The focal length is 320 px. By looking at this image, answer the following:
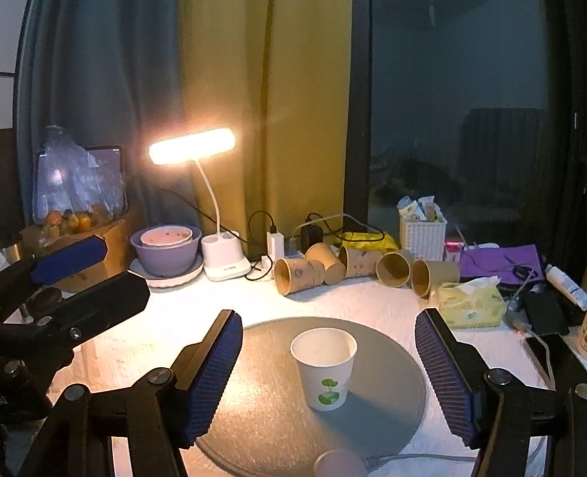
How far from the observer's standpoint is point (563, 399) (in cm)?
5.5

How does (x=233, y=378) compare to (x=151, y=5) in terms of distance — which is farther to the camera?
(x=151, y=5)

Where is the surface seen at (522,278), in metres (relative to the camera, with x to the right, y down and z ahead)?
(0.461, 0.087, 0.515)

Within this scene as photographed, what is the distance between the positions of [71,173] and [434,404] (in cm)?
78.2

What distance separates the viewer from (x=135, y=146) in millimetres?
686

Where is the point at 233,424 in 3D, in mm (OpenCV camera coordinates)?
(-75, 213, 314)

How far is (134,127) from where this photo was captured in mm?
668

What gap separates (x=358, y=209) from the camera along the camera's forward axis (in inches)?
30.45

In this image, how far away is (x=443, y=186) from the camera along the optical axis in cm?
82.9

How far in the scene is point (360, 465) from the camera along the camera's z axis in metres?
0.24

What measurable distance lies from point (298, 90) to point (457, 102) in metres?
0.48

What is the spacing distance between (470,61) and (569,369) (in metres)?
0.84

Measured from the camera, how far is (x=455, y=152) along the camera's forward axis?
0.80m

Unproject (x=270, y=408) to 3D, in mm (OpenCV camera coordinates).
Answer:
(-32, 203, 339)

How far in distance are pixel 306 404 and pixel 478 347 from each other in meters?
0.27

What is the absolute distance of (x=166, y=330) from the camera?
0.49m

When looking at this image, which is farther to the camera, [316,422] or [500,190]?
[500,190]

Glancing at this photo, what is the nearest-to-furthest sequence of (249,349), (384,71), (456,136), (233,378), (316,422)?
(316,422)
(233,378)
(249,349)
(384,71)
(456,136)

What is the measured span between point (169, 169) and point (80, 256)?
552 millimetres

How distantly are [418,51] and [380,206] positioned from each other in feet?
1.45

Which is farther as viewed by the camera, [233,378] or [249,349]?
[249,349]

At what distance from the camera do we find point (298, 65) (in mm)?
581

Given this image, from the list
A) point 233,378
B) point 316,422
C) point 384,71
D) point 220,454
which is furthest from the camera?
point 384,71
